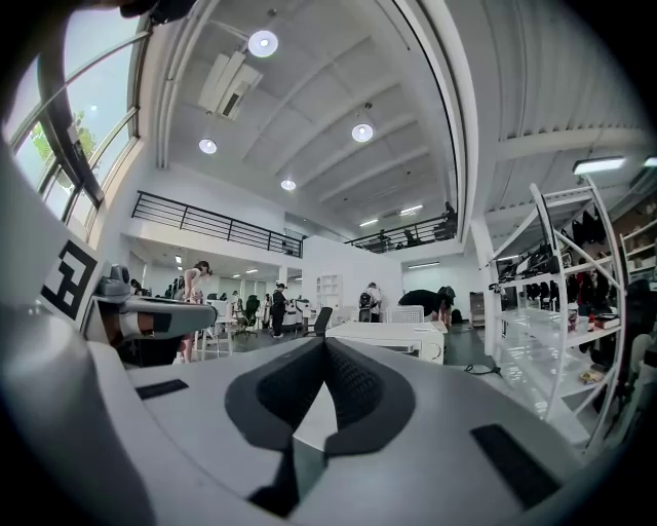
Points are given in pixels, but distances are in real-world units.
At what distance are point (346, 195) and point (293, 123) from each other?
3.848m

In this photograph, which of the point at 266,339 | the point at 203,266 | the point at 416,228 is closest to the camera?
the point at 203,266

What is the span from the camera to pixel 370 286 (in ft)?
14.005

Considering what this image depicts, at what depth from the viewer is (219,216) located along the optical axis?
14.552 ft

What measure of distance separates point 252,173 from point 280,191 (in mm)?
1414

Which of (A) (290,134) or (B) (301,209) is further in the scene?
(B) (301,209)

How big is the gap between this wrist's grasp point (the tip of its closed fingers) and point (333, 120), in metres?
5.688

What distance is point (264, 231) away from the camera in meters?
5.663

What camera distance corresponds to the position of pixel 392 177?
565.0cm

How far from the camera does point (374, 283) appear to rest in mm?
4228

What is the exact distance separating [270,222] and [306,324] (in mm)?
4138

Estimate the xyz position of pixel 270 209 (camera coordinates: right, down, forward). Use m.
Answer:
(-2.380, -2.169, 6.036)

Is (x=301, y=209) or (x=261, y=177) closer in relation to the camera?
(x=261, y=177)

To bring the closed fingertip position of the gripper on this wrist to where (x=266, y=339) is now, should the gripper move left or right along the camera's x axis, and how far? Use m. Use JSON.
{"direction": "left", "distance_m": 1.641}

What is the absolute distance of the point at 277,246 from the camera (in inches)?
235.05

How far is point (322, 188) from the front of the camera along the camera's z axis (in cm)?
666.2

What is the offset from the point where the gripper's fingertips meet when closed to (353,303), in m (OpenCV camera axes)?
(0.783, 1.220, 4.417)

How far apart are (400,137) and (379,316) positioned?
5665 mm

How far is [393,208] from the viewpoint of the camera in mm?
7335

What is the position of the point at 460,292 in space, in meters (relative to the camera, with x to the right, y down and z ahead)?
(4.854, 1.137, 4.599)

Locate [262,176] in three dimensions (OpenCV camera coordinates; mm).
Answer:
(-2699, -3507, 5640)

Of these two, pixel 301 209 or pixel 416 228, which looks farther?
pixel 301 209

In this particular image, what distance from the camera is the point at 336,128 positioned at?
4.056 m

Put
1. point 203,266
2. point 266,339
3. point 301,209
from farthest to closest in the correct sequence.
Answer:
point 301,209 > point 266,339 > point 203,266

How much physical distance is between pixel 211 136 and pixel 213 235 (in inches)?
136.57

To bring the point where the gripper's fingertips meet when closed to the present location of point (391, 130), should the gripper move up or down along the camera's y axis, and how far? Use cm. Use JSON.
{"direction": "up", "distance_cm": 423.2}

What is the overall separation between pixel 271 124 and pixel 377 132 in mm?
3393
